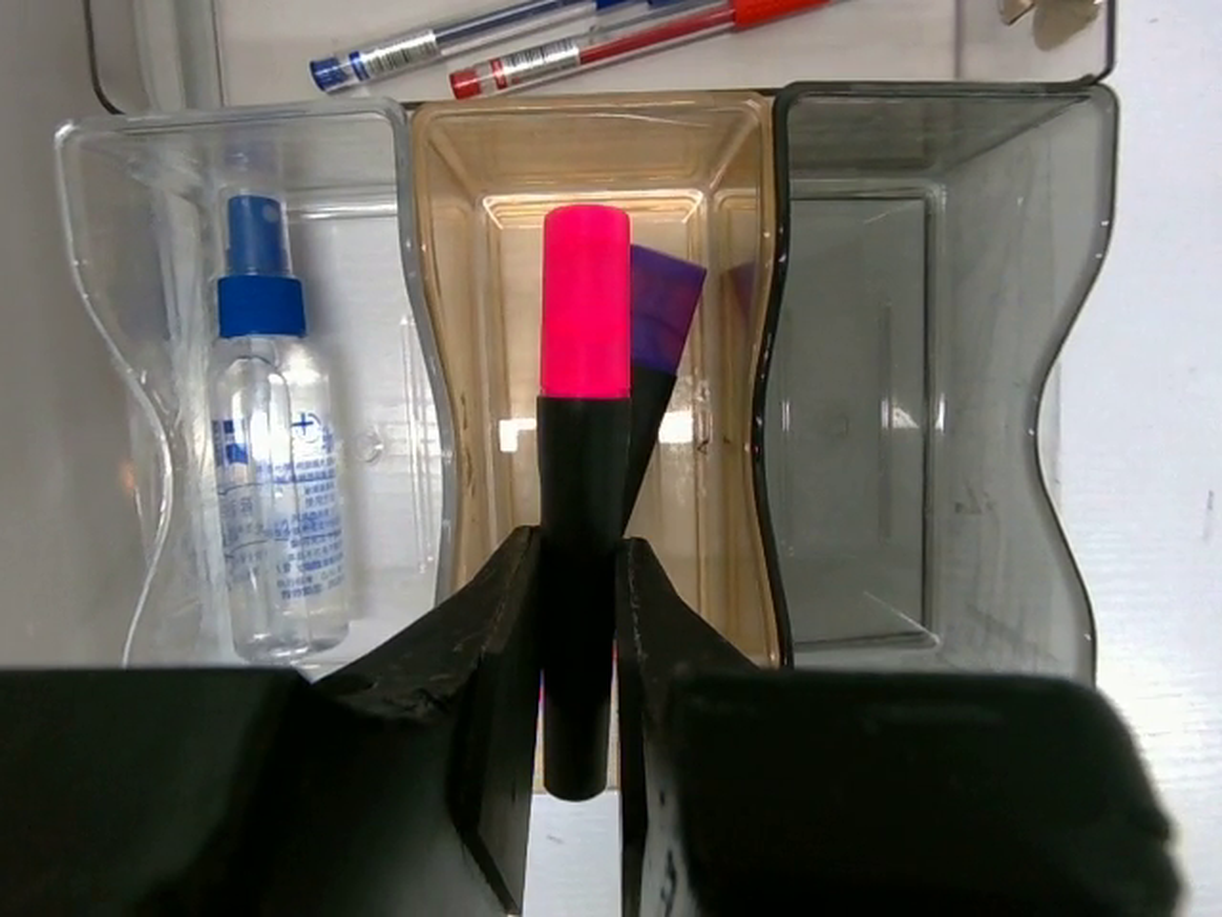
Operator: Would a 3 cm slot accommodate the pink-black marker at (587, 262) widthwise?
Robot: yes
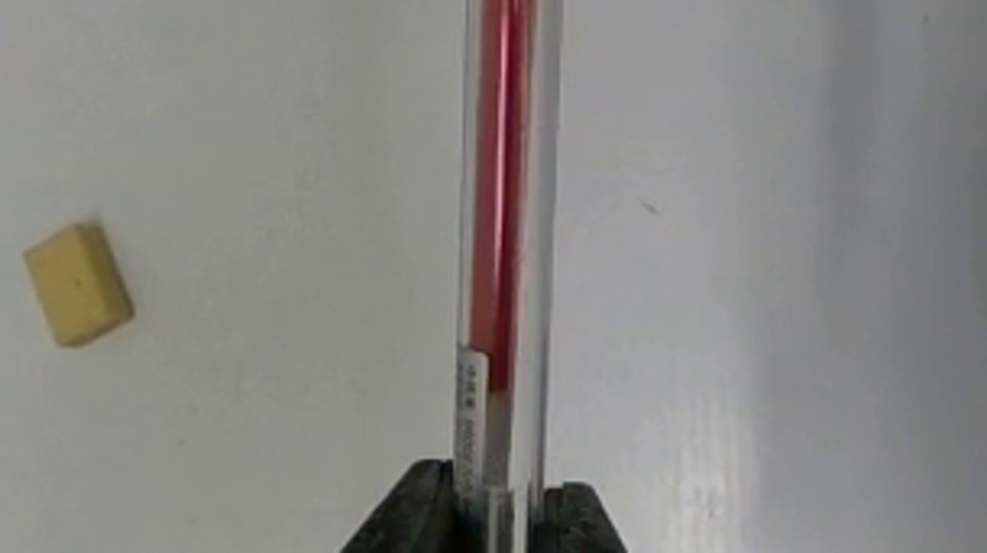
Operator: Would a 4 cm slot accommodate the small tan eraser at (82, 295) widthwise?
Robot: yes
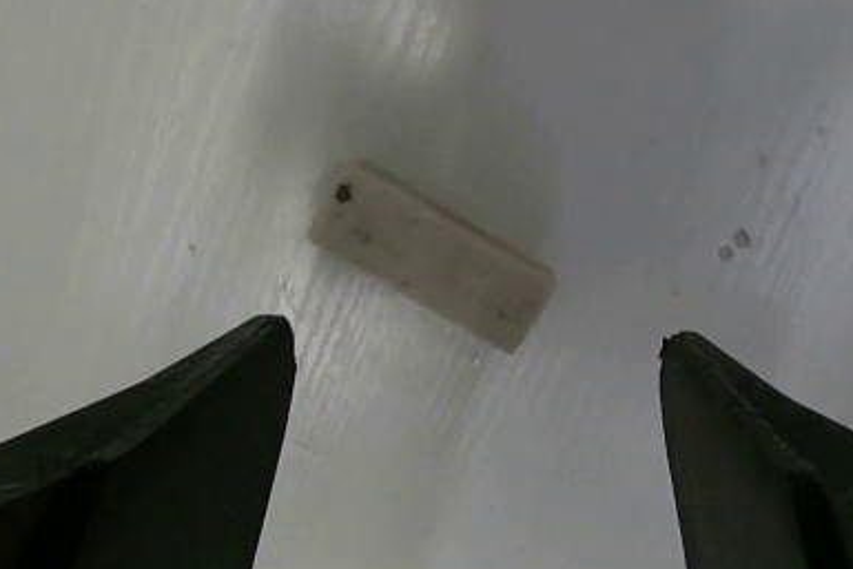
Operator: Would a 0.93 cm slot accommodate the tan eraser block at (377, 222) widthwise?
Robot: no
